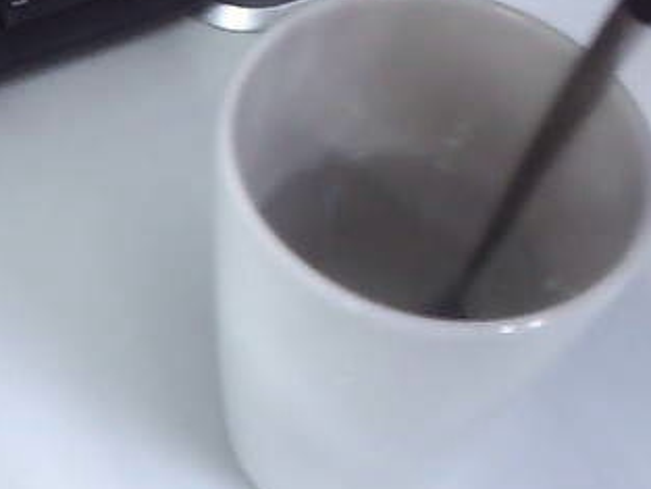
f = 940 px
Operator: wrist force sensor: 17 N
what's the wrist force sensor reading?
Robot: 17 N
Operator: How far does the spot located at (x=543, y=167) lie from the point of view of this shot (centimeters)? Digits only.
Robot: 20.6
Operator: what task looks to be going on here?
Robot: It looks like something is being stirred in a mug, or a thin utensil is being put in or taken out.
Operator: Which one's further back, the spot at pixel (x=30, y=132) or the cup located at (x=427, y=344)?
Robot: spot at pixel (x=30, y=132)
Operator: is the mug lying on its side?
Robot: No, it's upright
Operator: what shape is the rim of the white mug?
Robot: Round
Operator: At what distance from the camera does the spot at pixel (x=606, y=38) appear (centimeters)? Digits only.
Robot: 17.7
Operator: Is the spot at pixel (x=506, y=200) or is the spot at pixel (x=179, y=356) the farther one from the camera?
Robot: spot at pixel (x=179, y=356)
